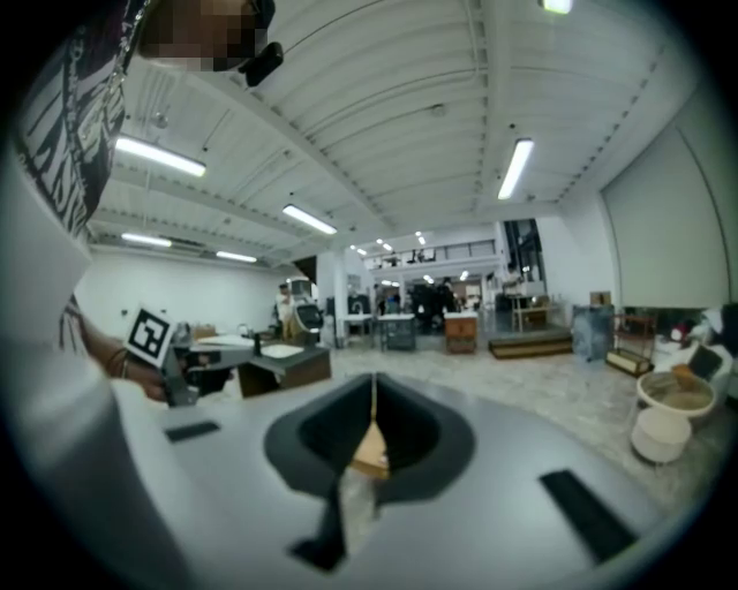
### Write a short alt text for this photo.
A fisheye view across a large white-walled workshop with tables, equipment and long ceiling lights.

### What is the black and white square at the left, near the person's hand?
A printed square marker

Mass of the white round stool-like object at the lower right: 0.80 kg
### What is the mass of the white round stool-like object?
Its mass is given as 0.80 kg.

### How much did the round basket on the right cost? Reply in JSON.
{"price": null, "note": "can't tell from the photo"}

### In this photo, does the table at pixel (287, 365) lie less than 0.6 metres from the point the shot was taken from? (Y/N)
N.

